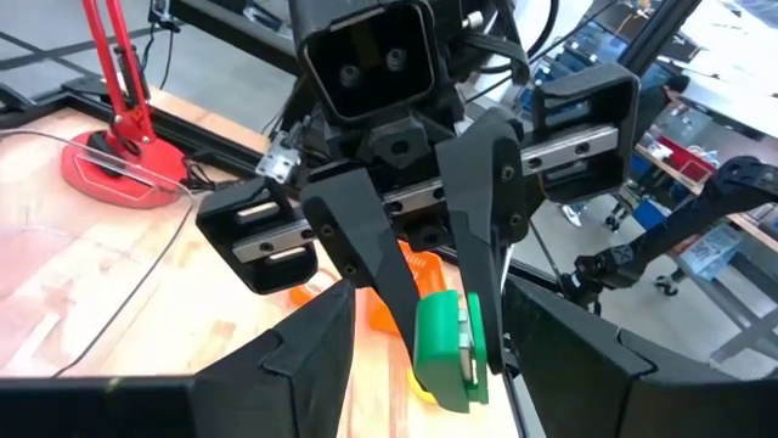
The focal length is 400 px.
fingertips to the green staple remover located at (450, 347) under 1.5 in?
Yes
